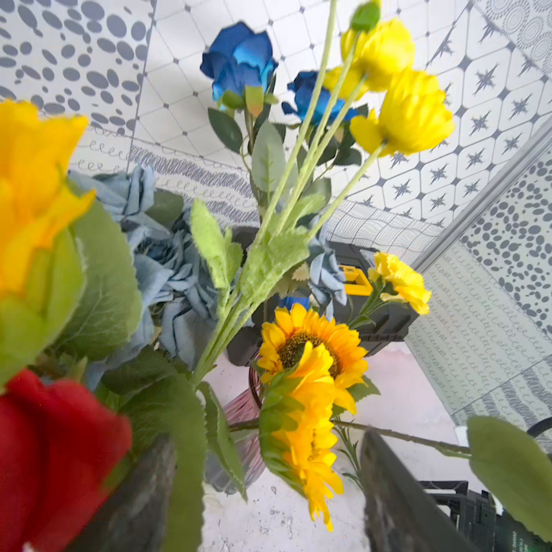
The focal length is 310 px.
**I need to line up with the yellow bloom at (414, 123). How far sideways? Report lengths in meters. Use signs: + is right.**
0.084

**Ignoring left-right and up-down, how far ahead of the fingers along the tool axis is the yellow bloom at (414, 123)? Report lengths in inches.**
5.2

